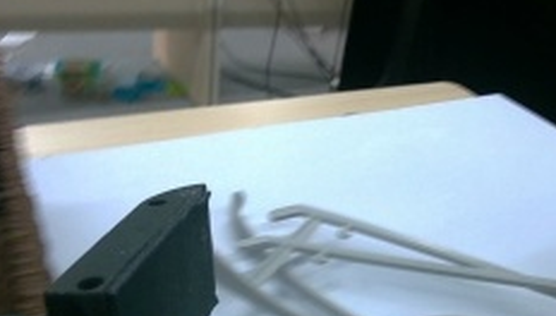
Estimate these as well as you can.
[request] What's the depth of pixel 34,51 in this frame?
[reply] 223.9 centimetres.
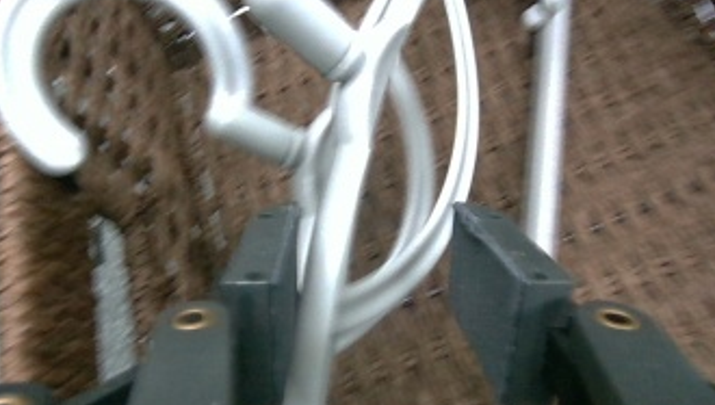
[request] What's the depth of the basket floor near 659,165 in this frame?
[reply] 20.4 centimetres.
